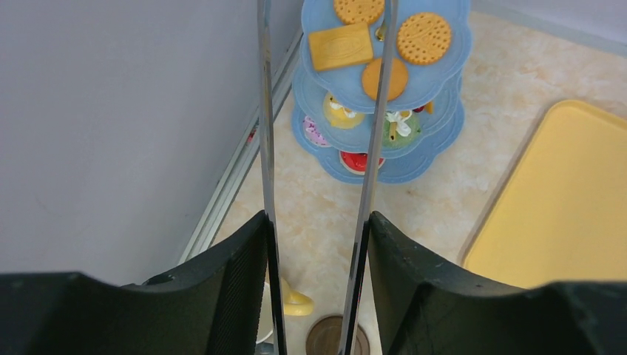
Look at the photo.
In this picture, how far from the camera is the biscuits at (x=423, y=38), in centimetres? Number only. 28.0
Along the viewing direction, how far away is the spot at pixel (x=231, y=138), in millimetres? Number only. 535
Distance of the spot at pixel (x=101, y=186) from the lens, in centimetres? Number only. 34.0
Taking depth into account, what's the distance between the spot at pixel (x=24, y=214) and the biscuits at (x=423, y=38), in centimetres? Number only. 38.3
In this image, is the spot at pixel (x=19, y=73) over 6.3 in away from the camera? Yes
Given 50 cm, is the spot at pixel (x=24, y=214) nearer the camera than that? Yes
